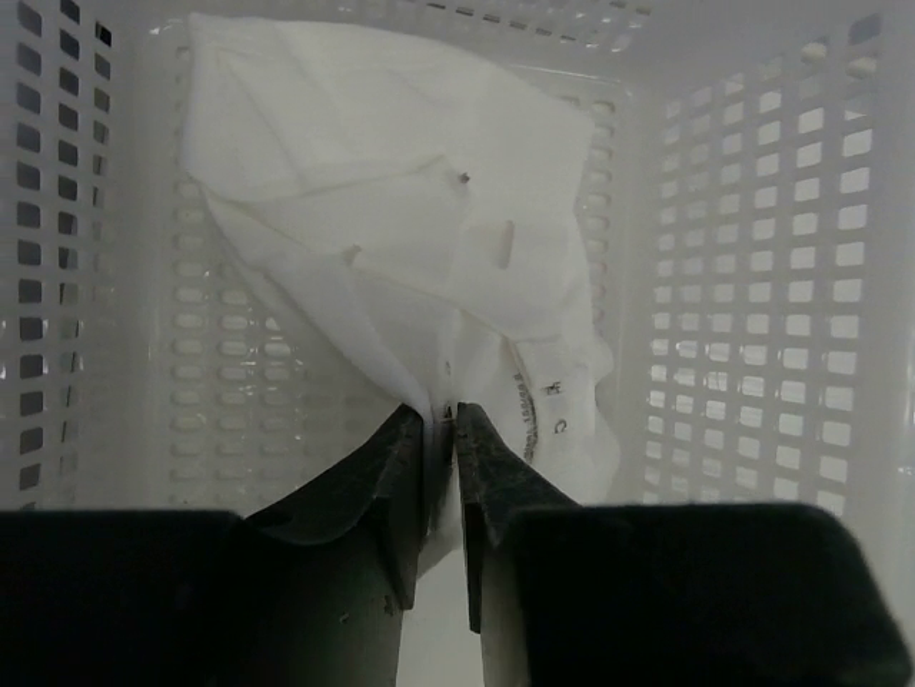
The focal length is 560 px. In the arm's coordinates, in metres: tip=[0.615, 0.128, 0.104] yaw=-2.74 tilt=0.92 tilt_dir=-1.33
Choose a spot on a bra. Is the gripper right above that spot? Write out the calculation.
Bra: at (386, 186)
Spot straight below the gripper: (439, 412)
Error right in the image ≈ -0.012 m
Error up in the image ≈ 0.069 m
Image right, in the arm's axes = (cos(yaw), sin(yaw)) = (cos(-2.74), sin(-2.74)) = (-0.920, -0.391)
Image up, in the arm's axes = (-sin(yaw), cos(yaw)) = (0.391, -0.920)
Move = error right × image right + error up × image up = -0.012 × (-0.920, -0.391) + 0.069 × (0.391, -0.920) = (0.038, -0.059) m
New position = tip + move = (0.615, 0.128) + (0.038, -0.059) = (0.653, 0.069) m
Distance to move = √(0.038² + (-0.059)²) = 0.070 m
Lined up (within 0.02 m)? 0.070 ≥ 0.02, so no
